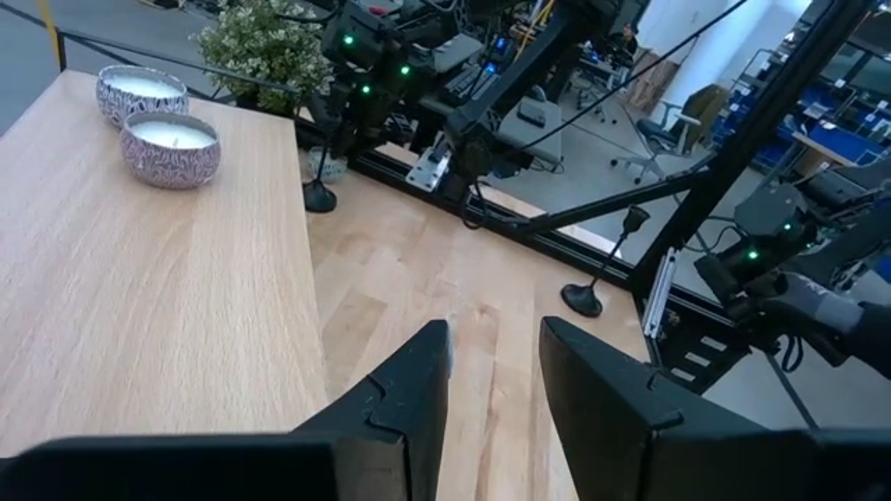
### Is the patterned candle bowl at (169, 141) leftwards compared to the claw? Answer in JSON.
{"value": true}

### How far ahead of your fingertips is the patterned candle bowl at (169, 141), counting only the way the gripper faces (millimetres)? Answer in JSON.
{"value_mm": 229}

